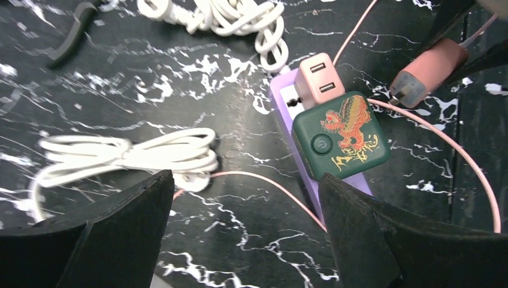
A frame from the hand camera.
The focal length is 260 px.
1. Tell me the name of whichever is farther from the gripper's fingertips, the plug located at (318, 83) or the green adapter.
The plug.
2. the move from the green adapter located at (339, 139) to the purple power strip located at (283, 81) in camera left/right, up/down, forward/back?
Left: 3 cm, up: 6 cm, forward: 7 cm.
